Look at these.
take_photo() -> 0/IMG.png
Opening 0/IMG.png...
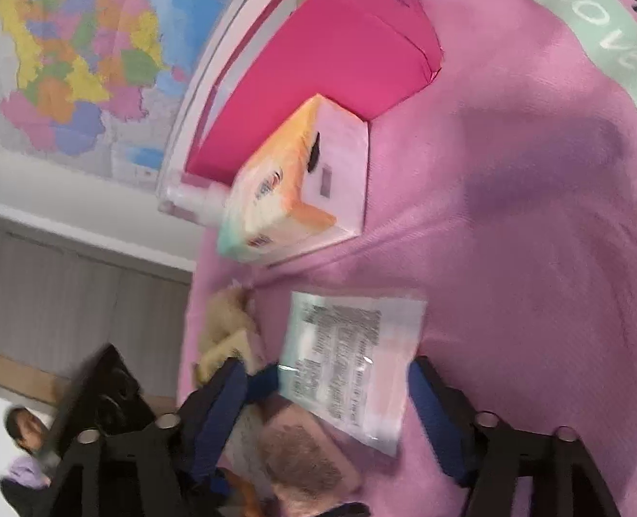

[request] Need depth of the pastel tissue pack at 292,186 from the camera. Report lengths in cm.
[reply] The camera's distance to the pastel tissue pack at 292,186 comes out to 14.9 cm.
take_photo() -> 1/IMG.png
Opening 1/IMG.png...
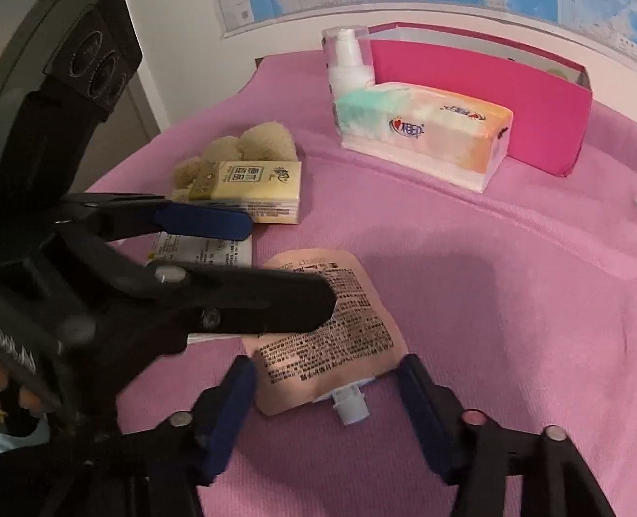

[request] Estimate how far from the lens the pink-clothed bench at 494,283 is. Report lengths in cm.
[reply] Relative to the camera, the pink-clothed bench at 494,283 sits at a depth of 13.8 cm.
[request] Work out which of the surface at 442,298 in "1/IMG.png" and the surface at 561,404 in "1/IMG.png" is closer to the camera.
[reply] For the surface at 442,298 in "1/IMG.png" versus the surface at 561,404 in "1/IMG.png", closer to the camera is the surface at 561,404 in "1/IMG.png".
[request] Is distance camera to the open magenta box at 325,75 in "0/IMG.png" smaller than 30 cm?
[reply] yes
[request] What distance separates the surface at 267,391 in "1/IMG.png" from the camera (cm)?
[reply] From the lens, the surface at 267,391 in "1/IMG.png" is about 11.4 cm away.
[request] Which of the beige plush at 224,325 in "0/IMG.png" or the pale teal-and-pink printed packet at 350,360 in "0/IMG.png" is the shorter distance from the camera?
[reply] Comparing the beige plush at 224,325 in "0/IMG.png" and the pale teal-and-pink printed packet at 350,360 in "0/IMG.png", the smaller distance from the camera belongs to the pale teal-and-pink printed packet.
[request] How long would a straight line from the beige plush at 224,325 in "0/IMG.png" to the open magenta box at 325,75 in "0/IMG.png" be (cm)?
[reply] The real-world distance between the beige plush at 224,325 in "0/IMG.png" and the open magenta box at 325,75 in "0/IMG.png" is approximately 21.6 cm.
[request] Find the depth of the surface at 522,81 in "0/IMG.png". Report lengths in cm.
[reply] The range from the camera to the surface at 522,81 in "0/IMG.png" is 9.6 cm.
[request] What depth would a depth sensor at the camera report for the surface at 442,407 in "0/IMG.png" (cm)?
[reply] The range from the camera to the surface at 442,407 in "0/IMG.png" is 7.7 cm.
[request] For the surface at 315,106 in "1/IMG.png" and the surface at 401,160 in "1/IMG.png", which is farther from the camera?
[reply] Of the pair the surface at 315,106 in "1/IMG.png" and the surface at 401,160 in "1/IMG.png", the one farther out is the surface at 315,106 in "1/IMG.png".
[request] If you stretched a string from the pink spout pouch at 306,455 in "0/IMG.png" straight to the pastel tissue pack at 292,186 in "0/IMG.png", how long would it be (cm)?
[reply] Going straight from the pink spout pouch at 306,455 in "0/IMG.png" to the pastel tissue pack at 292,186 in "0/IMG.png" covers 14.6 cm.
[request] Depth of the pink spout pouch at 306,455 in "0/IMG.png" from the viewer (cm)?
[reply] The picture puts the pink spout pouch at 306,455 in "0/IMG.png" at a depth of 13.8 cm.
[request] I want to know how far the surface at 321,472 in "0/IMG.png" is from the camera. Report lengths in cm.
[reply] Along the camera's viewing axis, the surface at 321,472 in "0/IMG.png" is 12.8 cm out.
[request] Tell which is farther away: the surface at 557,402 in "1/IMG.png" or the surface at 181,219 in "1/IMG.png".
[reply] From the camera's viewpoint, the farther of the surface at 557,402 in "1/IMG.png" and the surface at 181,219 in "1/IMG.png" is the surface at 181,219 in "1/IMG.png".
